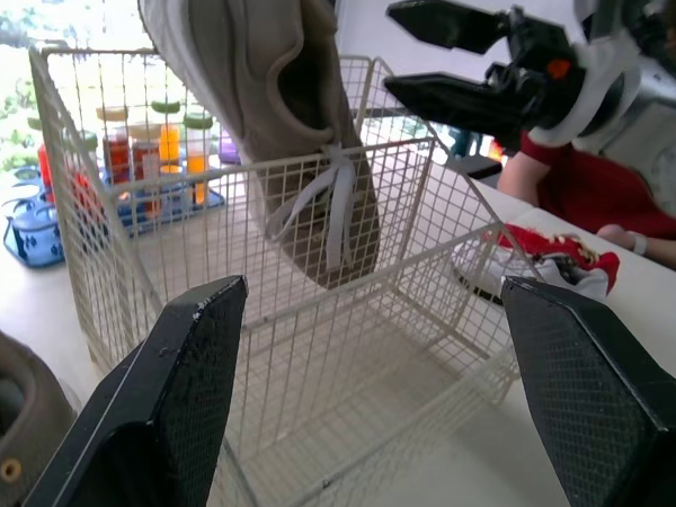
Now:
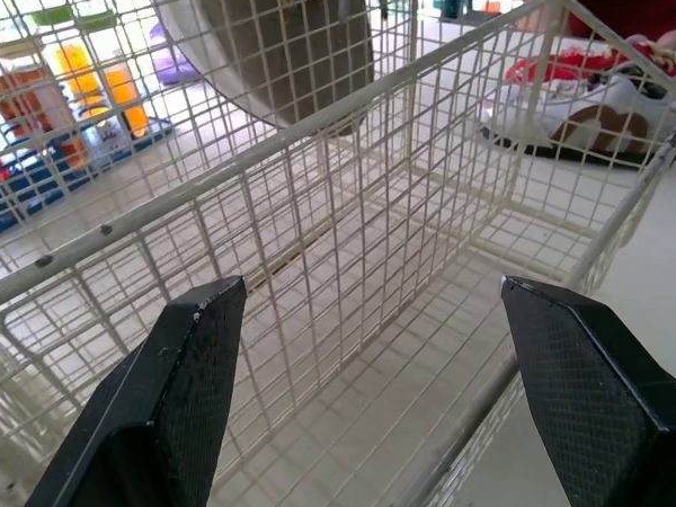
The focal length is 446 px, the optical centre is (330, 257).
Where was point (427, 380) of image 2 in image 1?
[370, 437]
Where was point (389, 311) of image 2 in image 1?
[354, 386]
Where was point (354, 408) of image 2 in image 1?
[318, 444]
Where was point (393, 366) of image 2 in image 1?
[349, 423]
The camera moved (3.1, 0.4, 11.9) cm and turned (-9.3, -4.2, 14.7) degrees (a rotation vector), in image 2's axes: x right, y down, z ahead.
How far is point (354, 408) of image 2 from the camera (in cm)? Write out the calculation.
Same point in image 1: (318, 444)
Lens distortion: small
With the camera's turn undone = (318, 444) rotated by (9.3, 4.2, -14.7) degrees = (387, 358)
Parallax in y = 358 - 408 = -50 px
Pixels from centre = 358 - 257 = 101 px
Depth = (focal length × move down - pixels from centre × move ahead) / parallax = (446 × 0.4 - 101 × 11.9) / (-50) = (178.4 - 1201.9) / (-50) = -1023.5 / (-50) = 20.5 cm
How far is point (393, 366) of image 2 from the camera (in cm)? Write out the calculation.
Same point in image 1: (349, 423)
Lens distortion: small
With the camera's turn undone = (349, 423) rotated by (9.3, 4.2, -14.7) degrees = (411, 333)
Parallax in y = 333 - 366 = -33 px
Pixels from centre = 333 - 257 = 76 px
Depth = (focal length × move down - pixels from centre × move ahead) / parallax = (446 × 0.4 - 76 × 11.9) / (-33) = (178.4 - 904.4) / (-33) = -726 / (-33) = 22.0 cm
